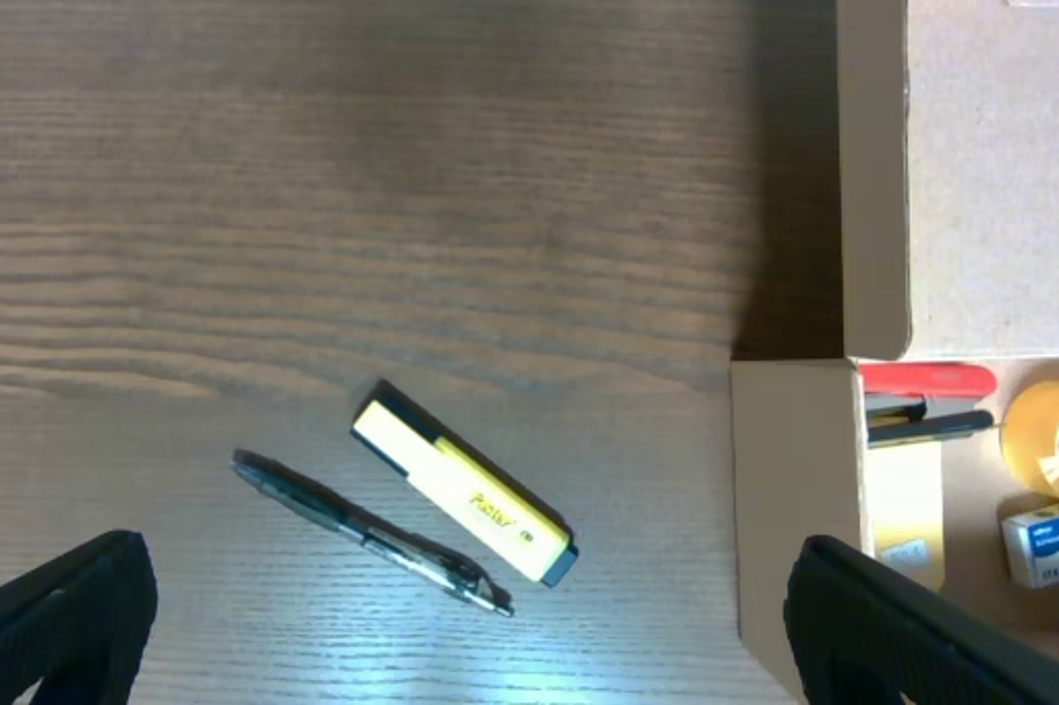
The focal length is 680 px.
> From the camera, how far is the black pen at (407, 550)?
A. 30.5 cm
B. 14.9 cm
C. 3.6 cm
D. 7.3 cm
A.
> What would a ruler say the yellow highlighter is, lengthwise?
A. 6.0 cm
B. 11.7 cm
B.
> Determine the physical width of the yellow highlighter. In centimeters, please.
2.6 cm
> Estimate the camera's range to the yellow highlighter.
A. 17.3 cm
B. 29.8 cm
B.
